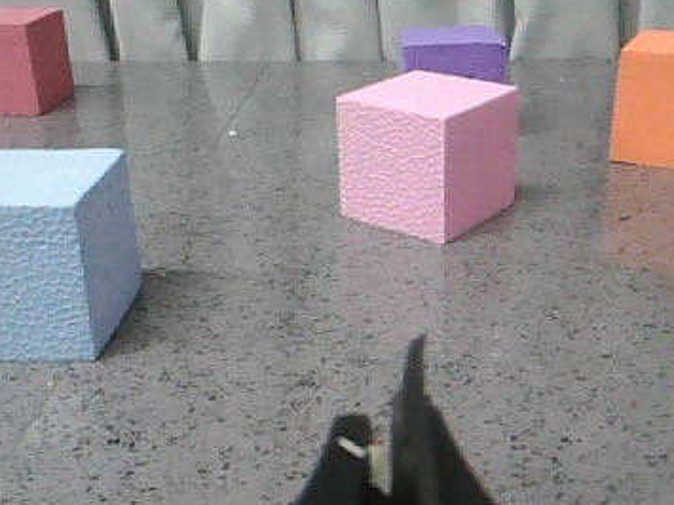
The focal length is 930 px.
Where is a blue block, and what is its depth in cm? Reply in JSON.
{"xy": [21, 238], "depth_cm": 31.4}
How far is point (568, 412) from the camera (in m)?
0.30
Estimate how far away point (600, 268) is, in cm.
39.1
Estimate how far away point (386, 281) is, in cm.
38.4
